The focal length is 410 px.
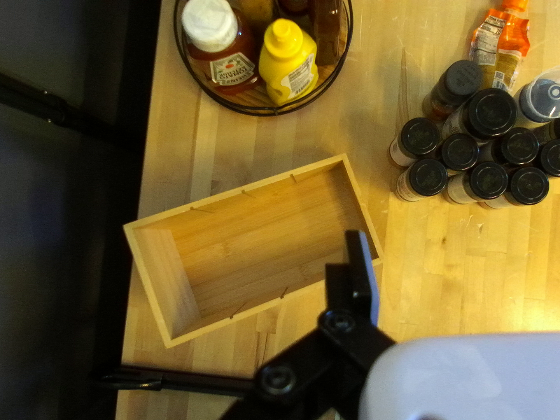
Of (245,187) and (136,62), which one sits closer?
(245,187)

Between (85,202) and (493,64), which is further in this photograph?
(85,202)

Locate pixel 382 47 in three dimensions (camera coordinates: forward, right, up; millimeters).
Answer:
(579, 146, 232)

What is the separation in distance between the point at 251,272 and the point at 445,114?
1.101ft

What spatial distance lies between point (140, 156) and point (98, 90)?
16.5 centimetres

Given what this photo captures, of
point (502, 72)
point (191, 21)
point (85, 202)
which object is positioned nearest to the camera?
point (191, 21)

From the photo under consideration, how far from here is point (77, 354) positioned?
2.370 ft

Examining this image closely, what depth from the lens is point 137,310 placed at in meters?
0.595

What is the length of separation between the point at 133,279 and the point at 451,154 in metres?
0.461

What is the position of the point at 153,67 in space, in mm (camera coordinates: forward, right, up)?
(636, -190, 215)

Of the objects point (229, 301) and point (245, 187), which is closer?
point (245, 187)

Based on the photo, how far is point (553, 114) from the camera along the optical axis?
1.401 feet

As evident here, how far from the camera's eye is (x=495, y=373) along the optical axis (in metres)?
0.069

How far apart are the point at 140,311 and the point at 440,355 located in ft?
1.902

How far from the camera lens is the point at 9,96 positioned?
563 millimetres

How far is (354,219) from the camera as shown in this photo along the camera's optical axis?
0.562 m

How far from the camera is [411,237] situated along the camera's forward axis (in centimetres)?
56.1

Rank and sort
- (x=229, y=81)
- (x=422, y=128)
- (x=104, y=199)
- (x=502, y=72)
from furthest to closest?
1. (x=104, y=199)
2. (x=502, y=72)
3. (x=229, y=81)
4. (x=422, y=128)

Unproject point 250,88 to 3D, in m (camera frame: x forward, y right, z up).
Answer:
(0.534, -0.038, 0.156)

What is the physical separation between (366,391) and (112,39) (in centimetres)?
86.0

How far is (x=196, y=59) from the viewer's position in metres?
0.470

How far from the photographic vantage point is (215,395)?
0.578 m

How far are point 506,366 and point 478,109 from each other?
0.429 m
